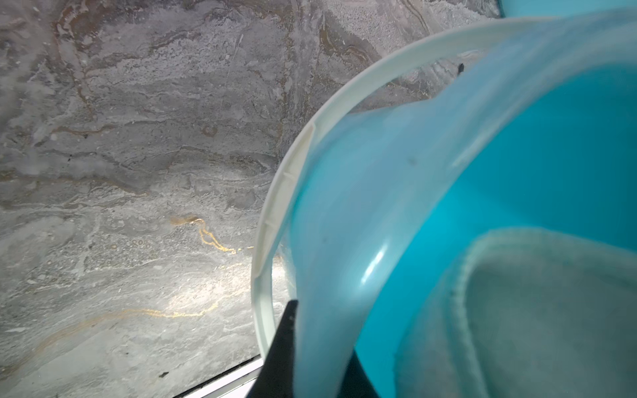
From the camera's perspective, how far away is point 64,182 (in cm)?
18.5

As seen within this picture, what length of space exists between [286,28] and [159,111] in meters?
0.16

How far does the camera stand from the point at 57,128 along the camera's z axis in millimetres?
182

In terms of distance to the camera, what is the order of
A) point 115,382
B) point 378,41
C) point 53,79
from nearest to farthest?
1. point 53,79
2. point 115,382
3. point 378,41

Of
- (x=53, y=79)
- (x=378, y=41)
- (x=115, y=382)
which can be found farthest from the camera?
(x=378, y=41)

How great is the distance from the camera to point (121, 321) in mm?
203

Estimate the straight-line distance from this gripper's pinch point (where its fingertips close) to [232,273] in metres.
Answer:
0.17

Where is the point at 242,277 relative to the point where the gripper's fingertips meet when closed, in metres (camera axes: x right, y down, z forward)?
(-0.078, 0.036, 0.144)

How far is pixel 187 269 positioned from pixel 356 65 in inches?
11.71

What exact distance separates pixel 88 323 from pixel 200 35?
0.27 metres

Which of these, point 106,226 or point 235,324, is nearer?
point 106,226

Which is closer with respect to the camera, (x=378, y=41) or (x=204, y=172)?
(x=204, y=172)

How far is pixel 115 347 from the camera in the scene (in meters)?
0.20

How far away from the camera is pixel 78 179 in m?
0.19

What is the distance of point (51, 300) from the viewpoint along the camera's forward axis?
0.19 meters

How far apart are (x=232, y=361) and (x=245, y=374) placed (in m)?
0.02

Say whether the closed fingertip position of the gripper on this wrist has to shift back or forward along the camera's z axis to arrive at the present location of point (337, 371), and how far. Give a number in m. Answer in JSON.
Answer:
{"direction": "back", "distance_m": 0.038}

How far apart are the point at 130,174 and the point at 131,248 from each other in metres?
0.06

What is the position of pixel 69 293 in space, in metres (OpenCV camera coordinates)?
(-0.209, 0.082, 0.190)

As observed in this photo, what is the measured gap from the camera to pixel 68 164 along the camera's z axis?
0.18m

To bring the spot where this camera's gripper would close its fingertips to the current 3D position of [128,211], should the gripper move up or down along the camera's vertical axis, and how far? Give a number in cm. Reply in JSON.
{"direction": "up", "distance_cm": 3.3}

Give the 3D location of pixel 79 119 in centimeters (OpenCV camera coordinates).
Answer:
(-19.7, -5.6, 18.6)

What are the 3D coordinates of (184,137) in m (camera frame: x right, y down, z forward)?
(-0.126, -0.049, 0.216)

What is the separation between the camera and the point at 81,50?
184 mm

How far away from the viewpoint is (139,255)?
20.6cm

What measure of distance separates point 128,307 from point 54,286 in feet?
0.18

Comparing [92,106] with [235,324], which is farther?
[235,324]
